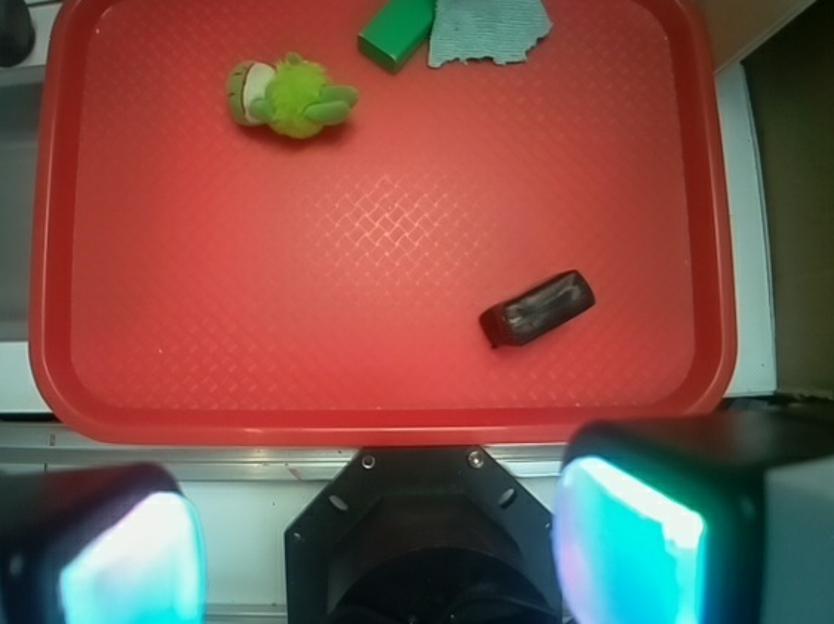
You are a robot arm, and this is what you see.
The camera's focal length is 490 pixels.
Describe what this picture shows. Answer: A red tray seen from above holds a green plush toy, a green block, a piece of grey-blue cloth and a dark oblong object, with parts of a black gripper in front of it.
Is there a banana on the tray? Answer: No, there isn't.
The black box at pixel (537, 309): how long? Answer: 6.1 centimetres
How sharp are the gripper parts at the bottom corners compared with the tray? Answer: They are blurry, while the tray is in clearer focus.
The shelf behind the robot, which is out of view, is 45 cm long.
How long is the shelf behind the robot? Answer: 45 cm
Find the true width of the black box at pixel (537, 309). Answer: 2.4 centimetres
